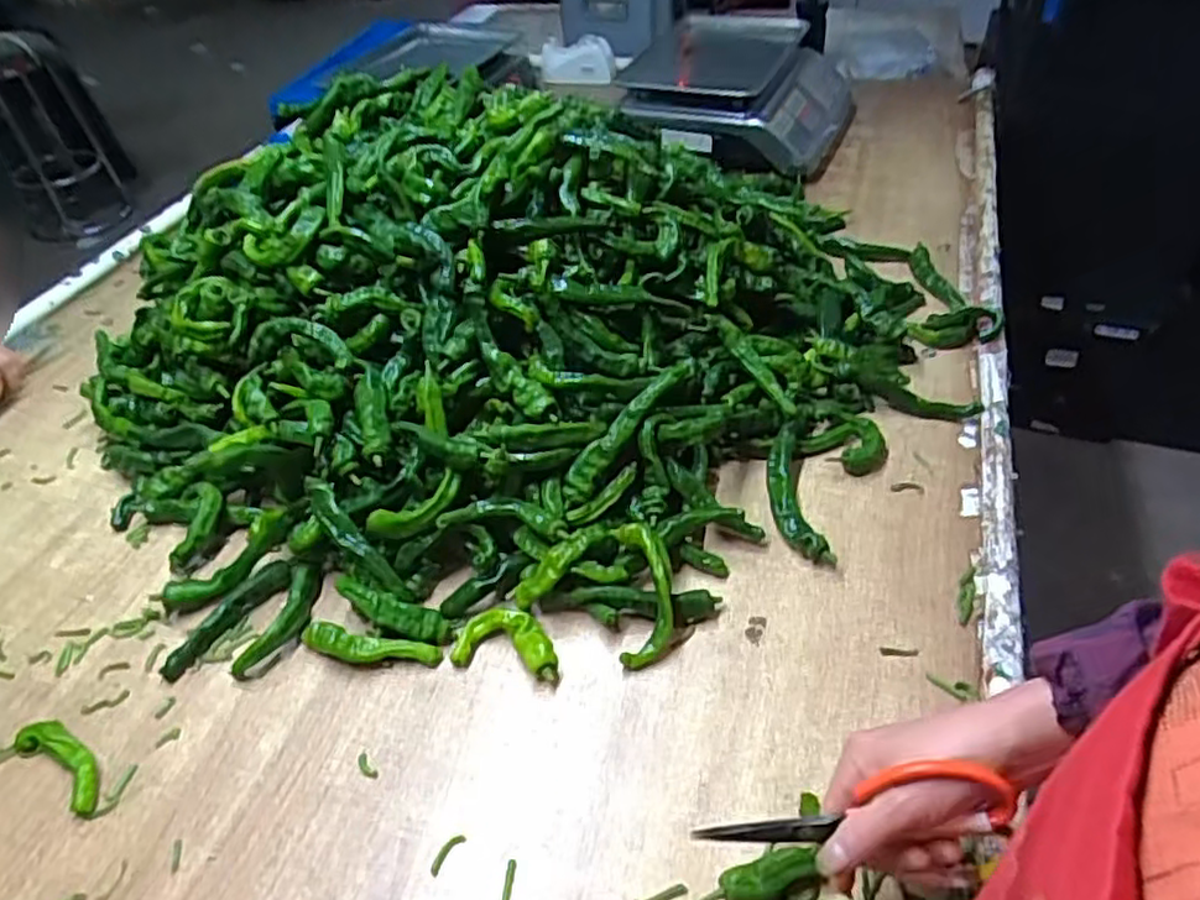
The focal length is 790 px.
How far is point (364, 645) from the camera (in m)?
0.62
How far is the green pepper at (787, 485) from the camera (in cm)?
72.6
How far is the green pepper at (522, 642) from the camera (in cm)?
63.3
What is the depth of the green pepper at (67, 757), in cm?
59.4
